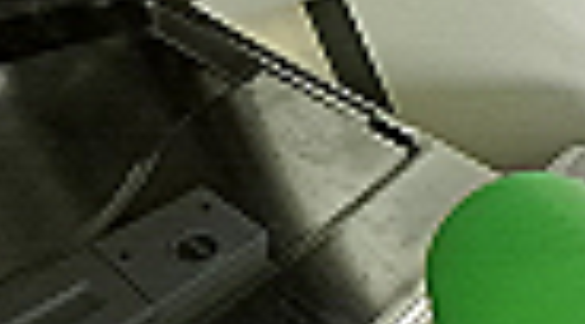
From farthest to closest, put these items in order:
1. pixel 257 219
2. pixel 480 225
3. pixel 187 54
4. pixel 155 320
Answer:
pixel 187 54
pixel 257 219
pixel 155 320
pixel 480 225

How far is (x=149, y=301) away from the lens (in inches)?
14.00

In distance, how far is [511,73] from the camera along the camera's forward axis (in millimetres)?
994

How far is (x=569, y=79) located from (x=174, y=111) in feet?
2.20

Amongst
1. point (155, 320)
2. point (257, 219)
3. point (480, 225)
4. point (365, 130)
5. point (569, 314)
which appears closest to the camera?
point (569, 314)

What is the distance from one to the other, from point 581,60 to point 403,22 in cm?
35.3

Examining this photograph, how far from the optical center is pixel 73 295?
35.4 cm

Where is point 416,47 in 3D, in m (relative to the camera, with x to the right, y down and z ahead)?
(0.246, -0.226, 1.124)

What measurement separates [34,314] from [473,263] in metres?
0.26

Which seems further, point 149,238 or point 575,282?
point 149,238

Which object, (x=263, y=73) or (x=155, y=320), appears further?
(x=263, y=73)

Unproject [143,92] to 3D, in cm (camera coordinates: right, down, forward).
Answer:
(-15.3, -7.3, 62.7)

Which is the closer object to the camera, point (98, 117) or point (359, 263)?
point (359, 263)

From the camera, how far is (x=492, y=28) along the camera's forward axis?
0.98 m

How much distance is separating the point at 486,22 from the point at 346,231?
71.4cm

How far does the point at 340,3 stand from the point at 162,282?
0.99m

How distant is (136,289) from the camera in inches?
14.26

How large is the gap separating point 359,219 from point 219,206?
0.10 m

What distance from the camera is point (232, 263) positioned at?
38.9cm

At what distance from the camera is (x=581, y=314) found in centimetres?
14.1

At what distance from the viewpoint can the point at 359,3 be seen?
1180 millimetres

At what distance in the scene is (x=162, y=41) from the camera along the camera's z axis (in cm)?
70.2

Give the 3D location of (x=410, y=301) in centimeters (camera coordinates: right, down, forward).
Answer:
(7.6, 9.1, 36.6)
